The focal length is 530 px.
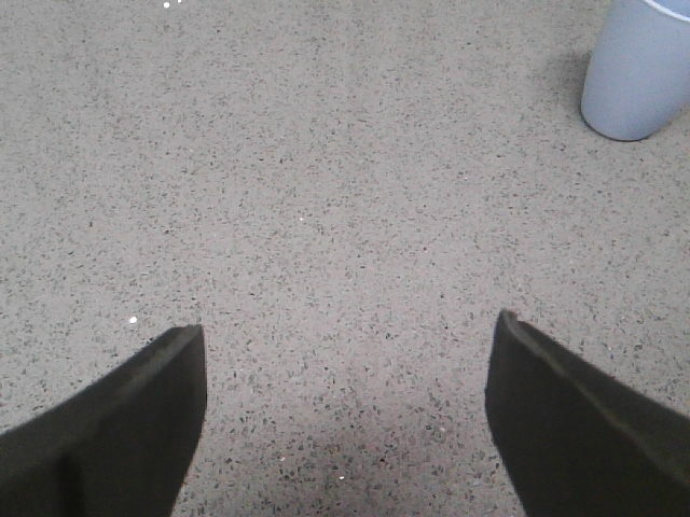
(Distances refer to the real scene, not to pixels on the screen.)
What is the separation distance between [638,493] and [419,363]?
224mm

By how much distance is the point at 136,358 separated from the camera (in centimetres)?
9.4

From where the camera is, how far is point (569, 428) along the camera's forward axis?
0.272 feet

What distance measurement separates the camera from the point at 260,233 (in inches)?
13.08

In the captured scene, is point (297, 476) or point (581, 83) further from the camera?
point (581, 83)

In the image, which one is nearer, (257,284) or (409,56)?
(257,284)

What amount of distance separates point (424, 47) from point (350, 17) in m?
0.07

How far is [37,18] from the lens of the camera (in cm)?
44.4

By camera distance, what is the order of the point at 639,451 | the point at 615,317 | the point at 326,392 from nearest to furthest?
1. the point at 639,451
2. the point at 326,392
3. the point at 615,317

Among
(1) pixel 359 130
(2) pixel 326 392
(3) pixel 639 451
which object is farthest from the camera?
(1) pixel 359 130

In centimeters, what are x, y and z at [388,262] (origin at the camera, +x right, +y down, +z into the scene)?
(2.6, 1.7, 32.1)

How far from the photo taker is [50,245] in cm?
32.7

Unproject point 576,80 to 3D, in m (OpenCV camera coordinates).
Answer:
(0.176, -0.118, 0.407)

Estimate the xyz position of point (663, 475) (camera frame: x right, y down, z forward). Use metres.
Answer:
(0.038, 0.029, 0.063)

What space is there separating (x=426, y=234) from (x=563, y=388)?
0.25m

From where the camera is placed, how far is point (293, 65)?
1.362ft

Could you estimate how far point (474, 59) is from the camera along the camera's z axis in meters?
0.42

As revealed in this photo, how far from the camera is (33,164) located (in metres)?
0.36

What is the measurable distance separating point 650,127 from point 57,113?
0.41 meters

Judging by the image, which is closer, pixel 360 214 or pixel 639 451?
pixel 639 451

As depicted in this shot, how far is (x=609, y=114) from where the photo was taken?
35.8cm

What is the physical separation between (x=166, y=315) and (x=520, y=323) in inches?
9.46

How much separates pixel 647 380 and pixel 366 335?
15.1 cm
